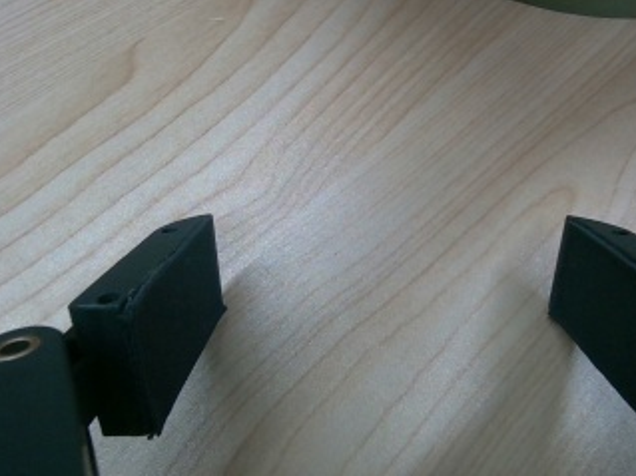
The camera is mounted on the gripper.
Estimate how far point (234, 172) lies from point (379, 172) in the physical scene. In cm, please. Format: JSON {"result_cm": 4.0}
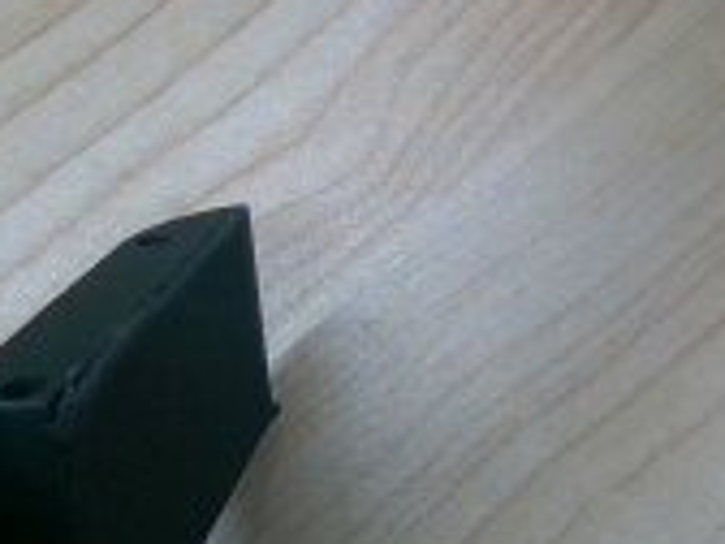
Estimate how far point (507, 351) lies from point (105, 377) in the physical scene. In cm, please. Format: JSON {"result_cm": 4.8}
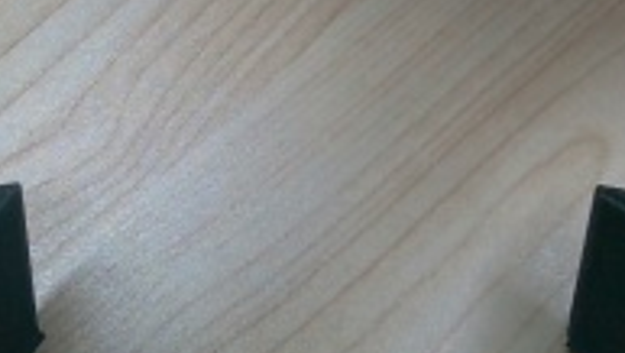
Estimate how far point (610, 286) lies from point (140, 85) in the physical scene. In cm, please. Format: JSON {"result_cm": 7.8}
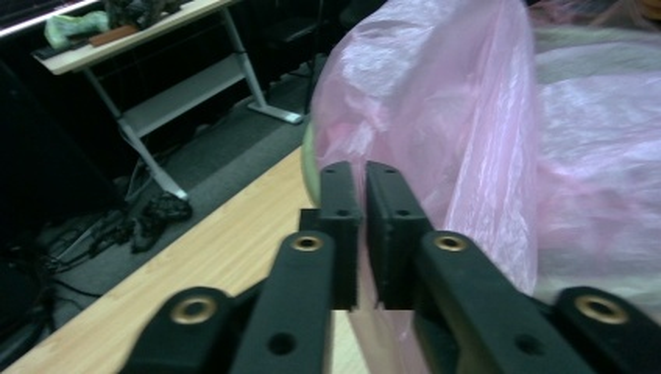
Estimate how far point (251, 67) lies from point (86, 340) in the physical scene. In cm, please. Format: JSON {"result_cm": 196.7}
